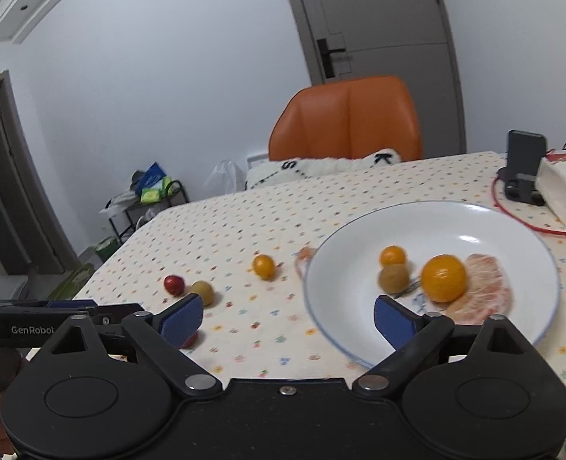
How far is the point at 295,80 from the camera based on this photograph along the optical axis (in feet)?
5.06

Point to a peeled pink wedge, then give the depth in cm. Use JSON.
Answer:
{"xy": [488, 288], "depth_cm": 17.5}

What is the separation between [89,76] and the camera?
1625mm

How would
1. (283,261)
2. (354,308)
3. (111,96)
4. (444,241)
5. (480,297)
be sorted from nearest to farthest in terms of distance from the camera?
(480,297), (354,308), (444,241), (283,261), (111,96)

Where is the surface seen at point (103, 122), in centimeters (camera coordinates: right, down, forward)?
(-134.8, -79.8, 180.4)

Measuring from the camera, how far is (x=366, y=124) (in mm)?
759

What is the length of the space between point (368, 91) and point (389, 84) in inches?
2.74

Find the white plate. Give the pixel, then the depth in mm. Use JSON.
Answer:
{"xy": [358, 243], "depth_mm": 276}

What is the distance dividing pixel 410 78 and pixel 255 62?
90.2cm

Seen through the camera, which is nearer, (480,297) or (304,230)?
(480,297)

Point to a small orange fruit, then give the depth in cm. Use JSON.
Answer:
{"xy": [392, 256], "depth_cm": 24.2}

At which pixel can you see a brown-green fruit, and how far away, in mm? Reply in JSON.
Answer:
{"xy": [394, 278], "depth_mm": 222}

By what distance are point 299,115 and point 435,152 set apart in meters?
1.16

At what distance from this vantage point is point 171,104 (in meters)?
1.70

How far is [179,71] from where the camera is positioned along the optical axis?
1.58 meters

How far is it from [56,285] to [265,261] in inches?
111.79

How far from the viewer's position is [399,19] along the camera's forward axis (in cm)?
124.4

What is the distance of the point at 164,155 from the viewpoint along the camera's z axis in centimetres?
188.7

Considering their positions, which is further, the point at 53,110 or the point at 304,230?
the point at 53,110

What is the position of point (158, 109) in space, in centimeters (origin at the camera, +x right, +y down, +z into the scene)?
(-83.2, -80.0, 172.1)

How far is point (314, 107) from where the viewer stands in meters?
0.84
